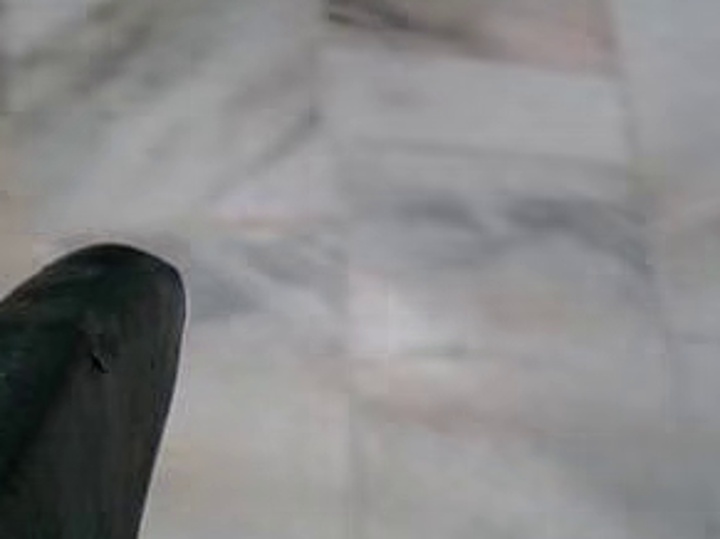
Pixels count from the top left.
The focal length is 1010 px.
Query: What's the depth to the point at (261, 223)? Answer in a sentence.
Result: The camera is 94.2 centimeters from the point at (261, 223).
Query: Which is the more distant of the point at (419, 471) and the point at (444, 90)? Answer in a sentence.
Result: The point at (444, 90) is deeper.
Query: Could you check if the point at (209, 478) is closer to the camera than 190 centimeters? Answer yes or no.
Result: Yes
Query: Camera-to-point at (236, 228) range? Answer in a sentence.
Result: The camera is 94.3 centimeters from the point at (236, 228).
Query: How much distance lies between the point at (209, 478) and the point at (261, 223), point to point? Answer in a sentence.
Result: I'd say 24.5 centimeters.
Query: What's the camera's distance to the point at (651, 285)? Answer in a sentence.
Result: It's roughly 86.8 centimeters from the lens.
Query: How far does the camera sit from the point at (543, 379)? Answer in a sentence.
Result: I'd estimate 83.5 centimeters.
